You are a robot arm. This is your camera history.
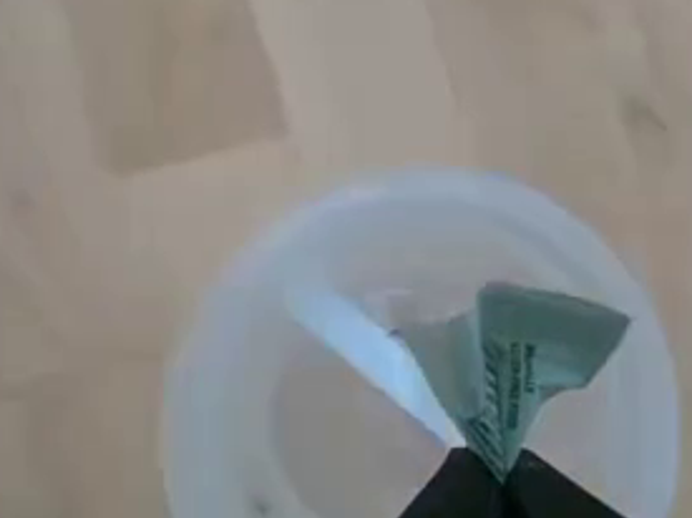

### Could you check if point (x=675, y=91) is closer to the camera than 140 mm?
nope

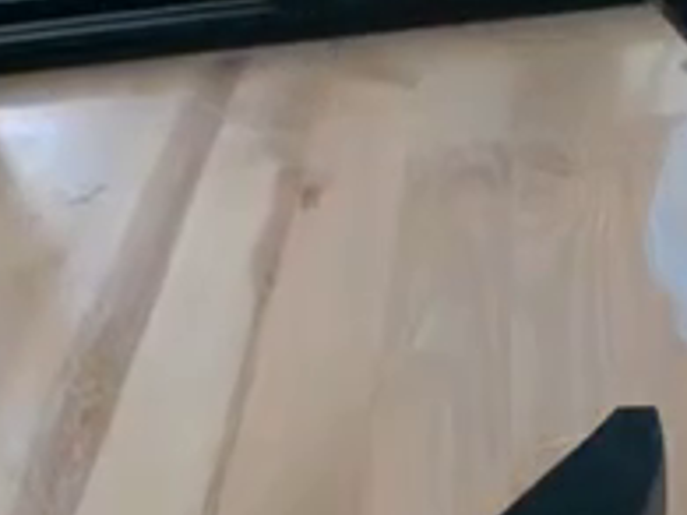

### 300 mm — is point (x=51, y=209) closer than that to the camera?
nope

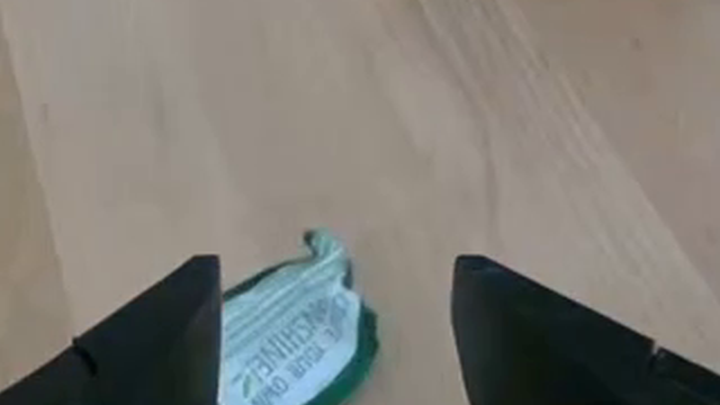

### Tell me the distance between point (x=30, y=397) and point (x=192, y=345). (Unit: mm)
22 mm

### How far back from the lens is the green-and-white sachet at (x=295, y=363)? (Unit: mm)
159 mm

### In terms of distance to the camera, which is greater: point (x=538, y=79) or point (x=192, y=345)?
point (x=538, y=79)

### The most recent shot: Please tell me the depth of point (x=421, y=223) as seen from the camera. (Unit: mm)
180 mm

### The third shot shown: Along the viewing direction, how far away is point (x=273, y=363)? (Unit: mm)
158 mm

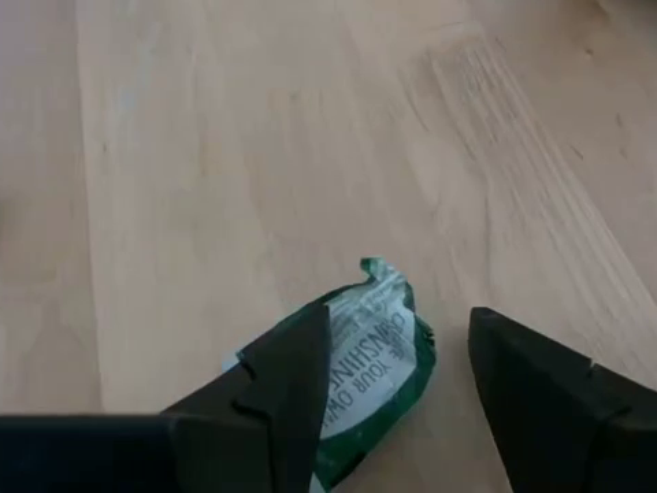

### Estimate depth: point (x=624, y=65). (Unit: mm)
145 mm

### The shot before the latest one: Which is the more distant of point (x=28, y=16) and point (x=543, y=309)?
point (x=28, y=16)

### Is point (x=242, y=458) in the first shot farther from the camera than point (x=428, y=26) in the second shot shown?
nope

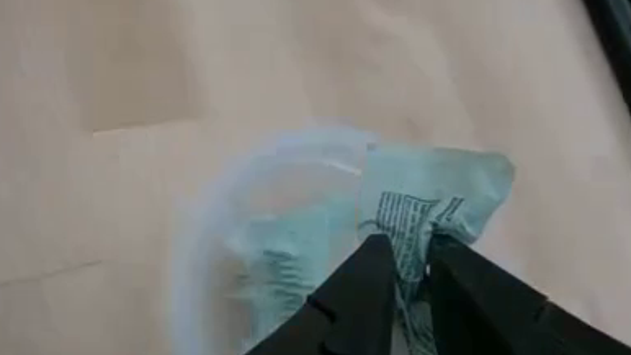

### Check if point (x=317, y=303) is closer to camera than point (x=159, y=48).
yep

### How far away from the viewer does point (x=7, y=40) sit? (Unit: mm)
189 mm

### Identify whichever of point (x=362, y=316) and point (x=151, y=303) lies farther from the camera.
point (x=151, y=303)

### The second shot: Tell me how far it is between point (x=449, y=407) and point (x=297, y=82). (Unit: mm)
261 mm

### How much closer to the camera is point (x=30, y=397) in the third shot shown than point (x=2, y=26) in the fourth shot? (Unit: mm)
97 mm

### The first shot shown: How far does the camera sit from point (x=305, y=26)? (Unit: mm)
222 mm

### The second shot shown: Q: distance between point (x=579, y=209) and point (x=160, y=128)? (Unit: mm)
226 mm

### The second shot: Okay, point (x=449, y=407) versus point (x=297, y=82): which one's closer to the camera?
point (x=449, y=407)

